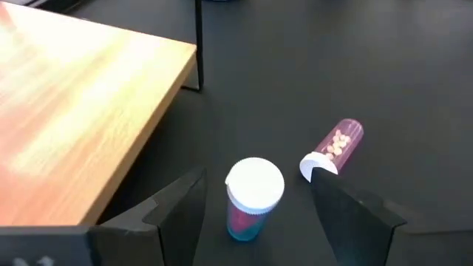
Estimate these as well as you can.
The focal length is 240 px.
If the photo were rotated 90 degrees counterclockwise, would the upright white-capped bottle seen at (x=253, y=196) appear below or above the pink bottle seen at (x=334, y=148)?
below
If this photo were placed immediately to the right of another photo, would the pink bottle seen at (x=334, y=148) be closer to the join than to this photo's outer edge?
no
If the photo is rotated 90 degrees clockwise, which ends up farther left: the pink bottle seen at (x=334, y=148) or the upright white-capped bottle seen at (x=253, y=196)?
the upright white-capped bottle
